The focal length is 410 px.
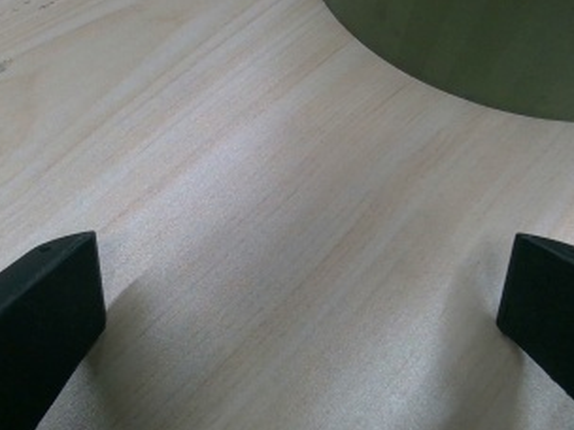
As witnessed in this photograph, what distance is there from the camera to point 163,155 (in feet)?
0.385

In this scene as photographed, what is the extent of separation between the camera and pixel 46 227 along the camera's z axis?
0.345ft

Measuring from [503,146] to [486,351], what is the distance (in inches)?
2.43

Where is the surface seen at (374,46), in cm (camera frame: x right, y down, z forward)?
(2.9, -5.6, 13.8)

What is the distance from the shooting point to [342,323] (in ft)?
0.323

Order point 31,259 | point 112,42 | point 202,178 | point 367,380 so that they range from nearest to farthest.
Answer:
point 31,259 → point 367,380 → point 202,178 → point 112,42

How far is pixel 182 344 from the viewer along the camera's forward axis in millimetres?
94

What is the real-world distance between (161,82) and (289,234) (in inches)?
2.62

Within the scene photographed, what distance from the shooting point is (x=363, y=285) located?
4.05 inches

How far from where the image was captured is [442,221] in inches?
4.42

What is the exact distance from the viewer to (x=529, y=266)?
3.20 inches

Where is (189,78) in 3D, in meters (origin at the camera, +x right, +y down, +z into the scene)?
(-0.032, -0.044, 0.131)

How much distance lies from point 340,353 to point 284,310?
0.054ft

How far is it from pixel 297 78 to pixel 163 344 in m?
0.090

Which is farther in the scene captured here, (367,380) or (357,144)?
(357,144)

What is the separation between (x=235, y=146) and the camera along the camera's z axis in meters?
0.120

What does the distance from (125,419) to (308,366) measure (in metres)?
0.042

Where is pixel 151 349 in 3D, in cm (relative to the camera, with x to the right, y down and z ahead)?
(-3.1, 3.1, 9.3)

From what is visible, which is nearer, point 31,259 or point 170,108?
point 31,259

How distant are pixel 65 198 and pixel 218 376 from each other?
0.209ft

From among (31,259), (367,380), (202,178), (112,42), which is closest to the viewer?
(31,259)

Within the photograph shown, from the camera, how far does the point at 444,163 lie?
0.121 m

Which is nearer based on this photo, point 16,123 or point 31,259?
point 31,259
